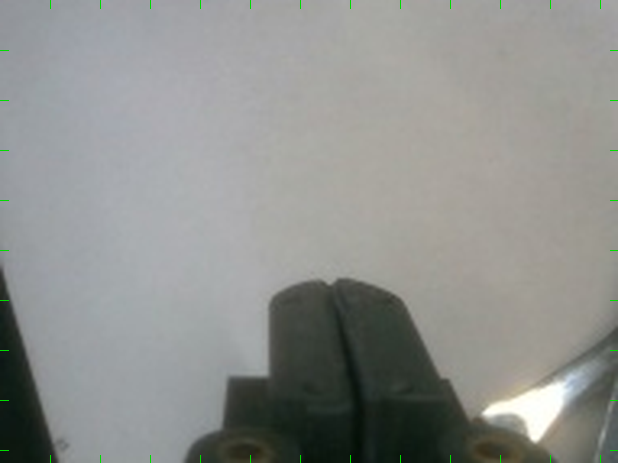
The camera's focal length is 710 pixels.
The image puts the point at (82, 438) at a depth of 15.2 centimetres.
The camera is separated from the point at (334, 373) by 8.1 centimetres.
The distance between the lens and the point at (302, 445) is 7.4 centimetres.
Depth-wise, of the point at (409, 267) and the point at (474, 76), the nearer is the point at (409, 267).
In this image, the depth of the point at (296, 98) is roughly 19.2 centimetres.
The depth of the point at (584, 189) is 17.5 centimetres.
